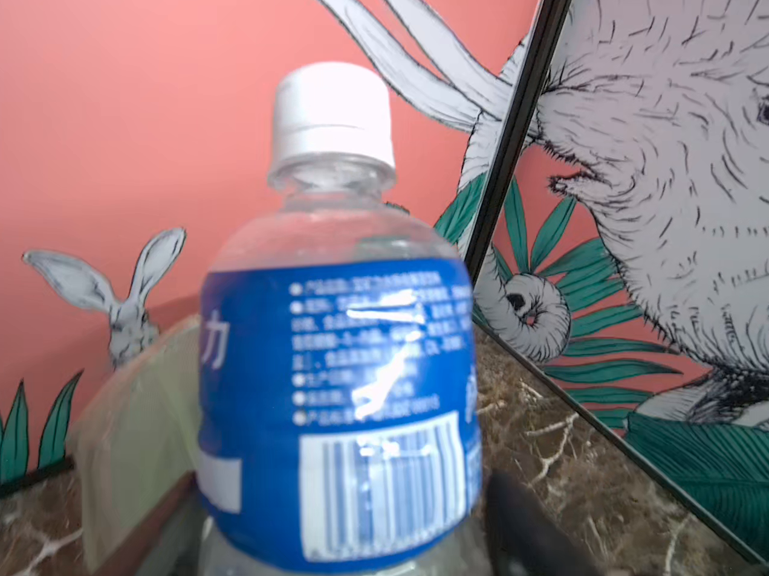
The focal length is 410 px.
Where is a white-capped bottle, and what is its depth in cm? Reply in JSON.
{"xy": [338, 471], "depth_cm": 6.9}
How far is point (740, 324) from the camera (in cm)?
54.0
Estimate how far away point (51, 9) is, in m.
0.356
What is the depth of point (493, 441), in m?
0.637
